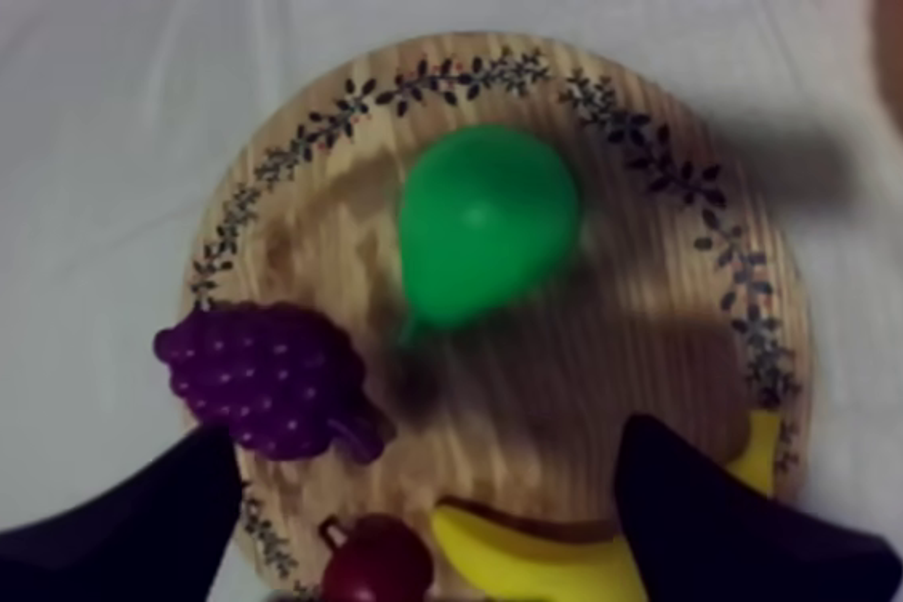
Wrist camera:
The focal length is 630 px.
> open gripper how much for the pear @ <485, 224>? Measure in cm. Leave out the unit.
6.3
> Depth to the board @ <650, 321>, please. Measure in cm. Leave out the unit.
23.0
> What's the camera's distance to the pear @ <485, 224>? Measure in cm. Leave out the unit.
19.9
